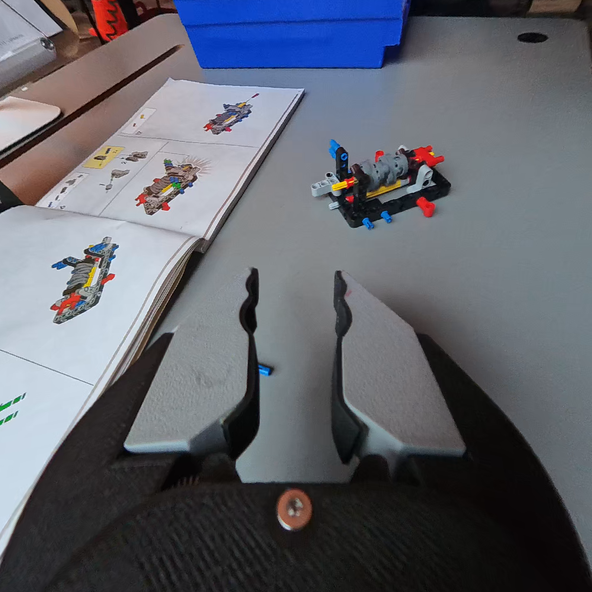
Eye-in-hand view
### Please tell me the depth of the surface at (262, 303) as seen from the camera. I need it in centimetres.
20.8 cm

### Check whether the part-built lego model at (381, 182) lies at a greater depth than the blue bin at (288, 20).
no

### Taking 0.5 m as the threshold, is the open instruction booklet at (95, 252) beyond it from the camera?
no

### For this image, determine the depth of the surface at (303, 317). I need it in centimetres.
19.9 cm

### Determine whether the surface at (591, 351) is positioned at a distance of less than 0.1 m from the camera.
no

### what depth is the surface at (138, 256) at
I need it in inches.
9.0 in

